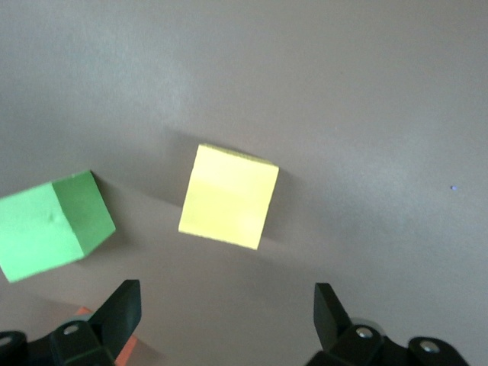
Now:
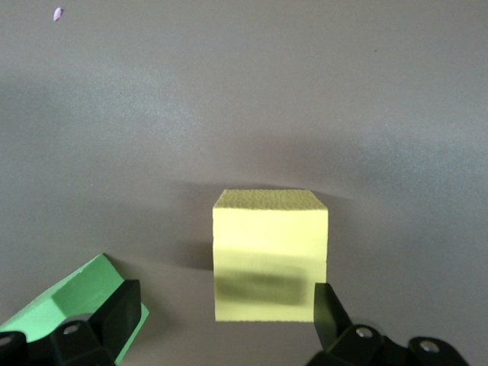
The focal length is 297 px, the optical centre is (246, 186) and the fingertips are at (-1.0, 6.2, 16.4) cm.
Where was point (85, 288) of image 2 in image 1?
[74, 189]
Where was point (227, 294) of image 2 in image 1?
[193, 212]
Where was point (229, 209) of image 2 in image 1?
[210, 149]
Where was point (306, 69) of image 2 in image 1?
[290, 70]
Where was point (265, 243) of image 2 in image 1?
[229, 181]
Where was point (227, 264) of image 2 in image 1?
[198, 191]
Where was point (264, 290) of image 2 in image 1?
[220, 216]
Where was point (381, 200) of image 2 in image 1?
[319, 183]
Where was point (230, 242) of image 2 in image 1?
[204, 176]
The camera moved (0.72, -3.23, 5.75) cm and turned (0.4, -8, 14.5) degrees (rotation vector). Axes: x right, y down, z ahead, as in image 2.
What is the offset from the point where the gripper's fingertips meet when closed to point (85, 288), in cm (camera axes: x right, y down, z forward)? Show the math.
In image 1: (74, 189)
Lens distortion: small
With the camera's turn undone = (74, 189) rotated by (-0.4, 8, -14.5) degrees = (131, 226)
Shift in y = 226 - 288 = -62 px
Pixels from centre = 226 - 186 = 40 px
Depth = (focal length * move down - pixels from centre * move ahead) / shift = (297 * (-3.23) - 40 * 5.75) / (-62) = (-959.31 - 230) / (-62) = -1189.31 / (-62) = 19.2 cm
Right of the camera ≈ -10.6 cm
Down from the camera ≈ 6.7 cm
Offset = (right, down, depth) - fingertips = (-10.6, 6.7, 19.2) - (-1.0, 6.2, 16.4) = (-9.6, 0.5, 2.8) cm
Between the fingers? no
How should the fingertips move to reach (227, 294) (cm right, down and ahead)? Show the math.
In image 1: (193, 212)
Lens distortion: small
With the camera's turn undone = (193, 212) rotated by (-0.4, 8, -14.5) degrees = (243, 221)
Shift in y = 221 - 294 = -73 px
Pixels from centre = 221 - 186 = 35 px
Depth = (focal length * move down - pixels from centre * move ahead) / shift = (297 * (-3.23) - 35 * 5.75) / (-73) = (-959.31 - 201.25) / (-73) = -1160.56 / (-73) = 15.9 cm
Right of the camera = (x - centre x) * depth / focal length = (227 - 246) * 15.9 / 297 = -1.0 cm
Down from the camera = (y - centre y) * depth / focal length = (294 - 186) * 15.9 / 297 = 5.8 cm
Offset = (right, down, depth) - fingertips = (-1.0, 5.8, 15.9) - (-1.0, 6.2, 16.4) = (0.0, -0.4, -0.5) cm
Between the fingers? yes
